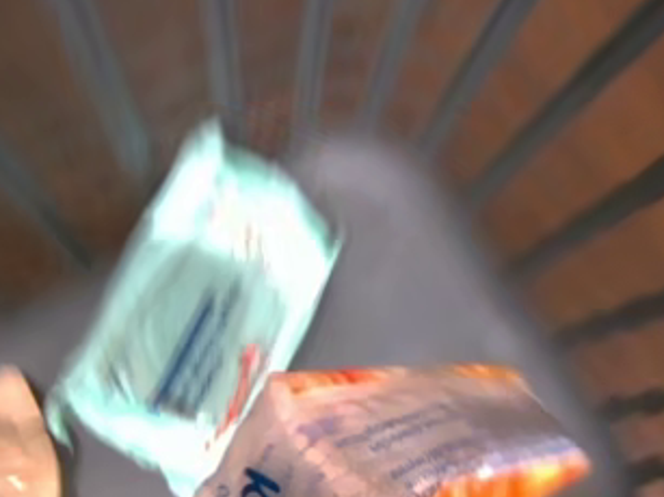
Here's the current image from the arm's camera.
Prompt: If this image were displayed mirrored, would the mint-green tissue pack show up on the right or left half?
Response: right

Prompt: To look directly at the mint-green tissue pack, should a person sharing the camera's viewpoint turn right or left?
Response: left

